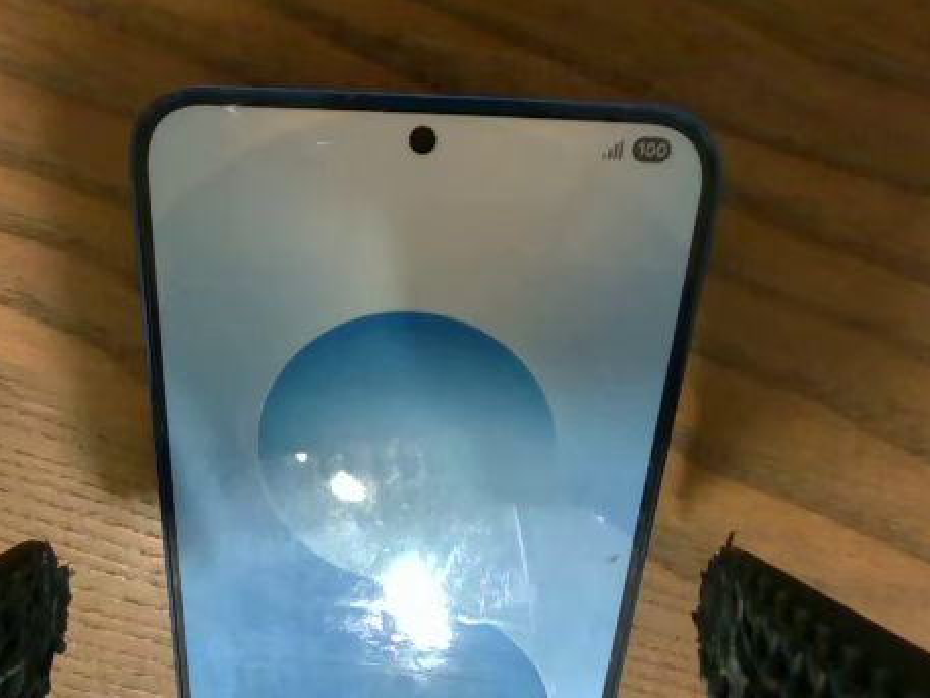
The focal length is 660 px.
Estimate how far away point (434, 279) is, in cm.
9.0
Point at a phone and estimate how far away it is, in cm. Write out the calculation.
Position in the image: (426, 255)
Edge pixels: (153, 401), (674, 401)
Apparent size = 674 - 153 = 521 px
Actual size ~ 7.6 cm
Distance from the camera = focal length * actual size / apparent size = 660 * 7.6 / 521 = 9.6 cm
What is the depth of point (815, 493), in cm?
10.9
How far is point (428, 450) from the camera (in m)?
0.10
